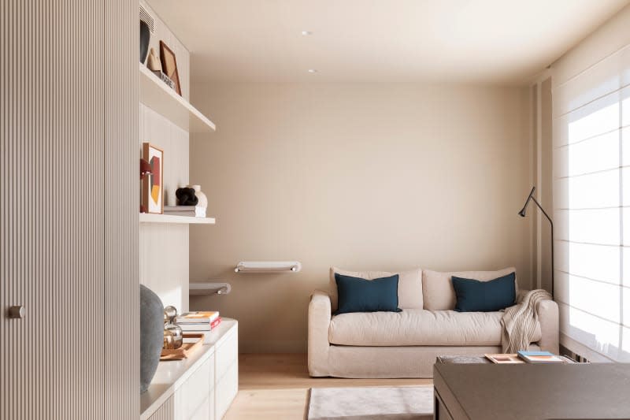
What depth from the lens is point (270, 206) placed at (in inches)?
209

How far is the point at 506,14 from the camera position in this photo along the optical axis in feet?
11.7

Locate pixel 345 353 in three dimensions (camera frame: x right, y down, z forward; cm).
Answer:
(25, 119, 431)

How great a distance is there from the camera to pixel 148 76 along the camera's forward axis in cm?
264

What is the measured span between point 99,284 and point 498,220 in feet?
14.9

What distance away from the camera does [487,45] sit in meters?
4.20

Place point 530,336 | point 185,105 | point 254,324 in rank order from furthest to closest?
1. point 254,324
2. point 530,336
3. point 185,105

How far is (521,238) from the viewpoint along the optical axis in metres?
5.32

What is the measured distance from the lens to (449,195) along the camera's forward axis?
5.33 meters

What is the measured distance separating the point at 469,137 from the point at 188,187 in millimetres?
3036

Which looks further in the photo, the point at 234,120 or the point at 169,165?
the point at 234,120

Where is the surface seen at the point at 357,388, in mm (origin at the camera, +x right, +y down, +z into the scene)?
(334, 1385, 4031)

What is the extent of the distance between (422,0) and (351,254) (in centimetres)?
269

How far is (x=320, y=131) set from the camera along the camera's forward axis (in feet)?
17.5

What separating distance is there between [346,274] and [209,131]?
1837mm

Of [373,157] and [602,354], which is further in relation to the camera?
[373,157]

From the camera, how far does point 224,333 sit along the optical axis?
11.3 feet

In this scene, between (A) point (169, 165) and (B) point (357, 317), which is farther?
(B) point (357, 317)

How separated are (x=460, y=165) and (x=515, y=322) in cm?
175

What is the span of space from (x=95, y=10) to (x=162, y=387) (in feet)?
5.15

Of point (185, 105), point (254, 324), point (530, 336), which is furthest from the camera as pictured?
point (254, 324)

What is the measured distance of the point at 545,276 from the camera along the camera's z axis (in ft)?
16.5

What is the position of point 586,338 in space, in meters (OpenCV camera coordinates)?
(2.10, 0.99, 4.00)
